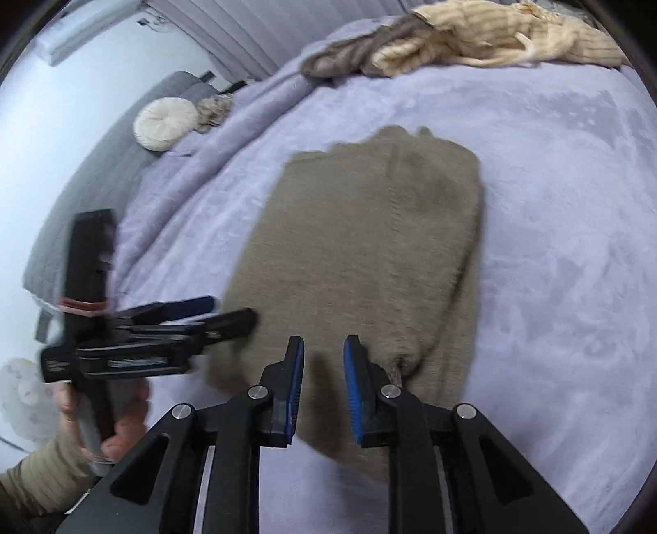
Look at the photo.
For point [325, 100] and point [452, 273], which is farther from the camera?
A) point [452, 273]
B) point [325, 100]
B
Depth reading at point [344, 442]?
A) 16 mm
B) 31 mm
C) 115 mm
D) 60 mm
C
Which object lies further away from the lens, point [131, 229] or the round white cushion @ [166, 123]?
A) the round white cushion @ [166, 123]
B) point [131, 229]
A
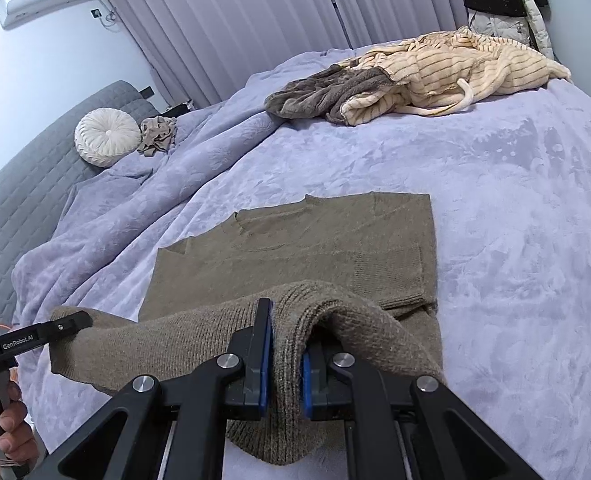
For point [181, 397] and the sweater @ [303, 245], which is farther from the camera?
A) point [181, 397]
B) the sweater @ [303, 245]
B
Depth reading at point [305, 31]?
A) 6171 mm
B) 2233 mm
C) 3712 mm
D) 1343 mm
D
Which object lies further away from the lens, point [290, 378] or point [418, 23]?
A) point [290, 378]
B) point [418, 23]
B
